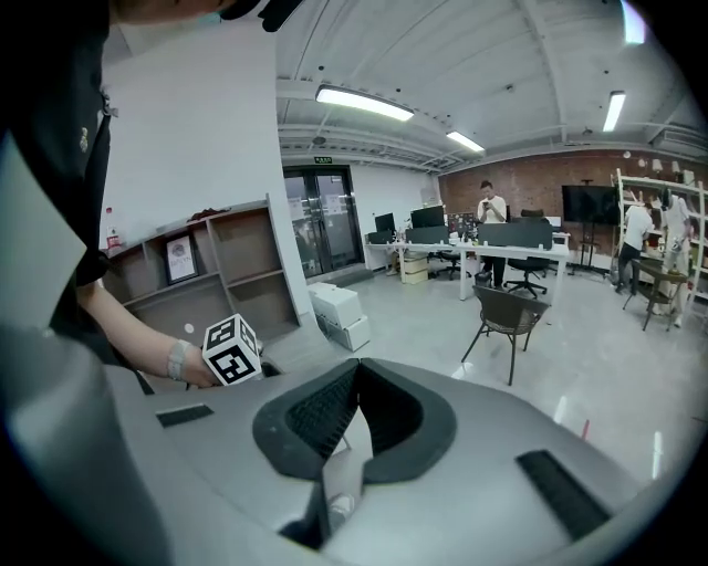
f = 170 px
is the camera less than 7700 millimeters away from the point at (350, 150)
Yes
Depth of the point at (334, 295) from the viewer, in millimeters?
1630 millimeters
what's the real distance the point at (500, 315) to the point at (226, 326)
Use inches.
51.6 inches
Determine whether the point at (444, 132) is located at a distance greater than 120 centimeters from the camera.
Yes
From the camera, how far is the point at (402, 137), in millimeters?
2757 millimeters
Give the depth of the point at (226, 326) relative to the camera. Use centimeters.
21.7 centimeters
